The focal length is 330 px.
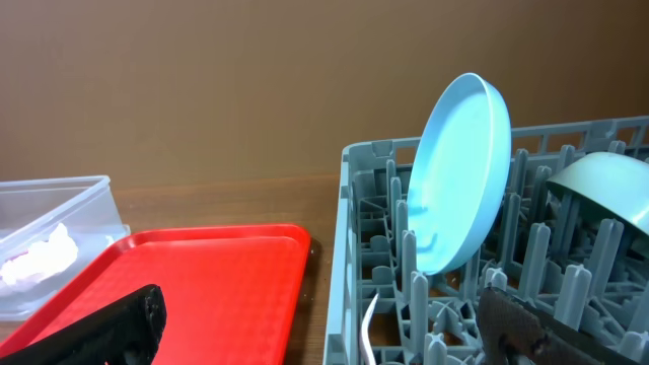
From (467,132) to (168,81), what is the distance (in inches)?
20.33

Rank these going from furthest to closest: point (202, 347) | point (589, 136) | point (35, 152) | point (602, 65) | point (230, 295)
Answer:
point (35, 152) > point (602, 65) > point (589, 136) > point (230, 295) > point (202, 347)

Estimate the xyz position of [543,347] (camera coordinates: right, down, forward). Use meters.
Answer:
(0.047, 0.035, 0.068)

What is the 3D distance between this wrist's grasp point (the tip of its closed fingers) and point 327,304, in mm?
262

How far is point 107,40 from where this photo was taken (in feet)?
1.87

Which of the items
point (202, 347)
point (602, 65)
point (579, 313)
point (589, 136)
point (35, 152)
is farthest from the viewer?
point (35, 152)

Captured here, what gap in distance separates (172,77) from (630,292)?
0.68m

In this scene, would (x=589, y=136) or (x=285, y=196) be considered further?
(x=285, y=196)

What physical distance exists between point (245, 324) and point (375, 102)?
1.336 ft

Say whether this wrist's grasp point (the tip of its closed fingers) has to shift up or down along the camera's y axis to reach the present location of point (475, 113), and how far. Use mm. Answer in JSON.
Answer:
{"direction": "up", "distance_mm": 99}

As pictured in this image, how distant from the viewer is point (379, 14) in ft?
1.67

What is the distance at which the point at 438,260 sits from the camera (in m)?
0.31

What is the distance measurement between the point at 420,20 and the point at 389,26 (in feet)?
0.15

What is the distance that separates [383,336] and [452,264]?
0.10 m

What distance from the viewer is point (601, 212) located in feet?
0.91

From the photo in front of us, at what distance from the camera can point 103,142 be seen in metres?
0.66

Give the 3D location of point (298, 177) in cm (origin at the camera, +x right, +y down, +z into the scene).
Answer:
(-4.4, -0.7, 63.5)

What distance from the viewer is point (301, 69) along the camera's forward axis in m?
0.56

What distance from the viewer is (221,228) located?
0.47 metres

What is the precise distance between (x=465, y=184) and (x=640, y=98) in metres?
0.45

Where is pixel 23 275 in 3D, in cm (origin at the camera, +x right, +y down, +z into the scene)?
(-35.4, 11.1, 38.7)

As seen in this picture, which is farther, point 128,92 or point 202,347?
point 128,92

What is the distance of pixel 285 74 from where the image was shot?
0.56 meters

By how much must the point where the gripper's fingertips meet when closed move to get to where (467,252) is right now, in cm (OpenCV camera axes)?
(10.7, 1.7, 14.4)

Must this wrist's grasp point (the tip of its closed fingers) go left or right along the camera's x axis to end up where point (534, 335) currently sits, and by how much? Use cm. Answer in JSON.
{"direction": "right", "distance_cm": 4.7}

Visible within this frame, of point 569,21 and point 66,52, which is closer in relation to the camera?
point 569,21

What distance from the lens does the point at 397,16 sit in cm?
50.9
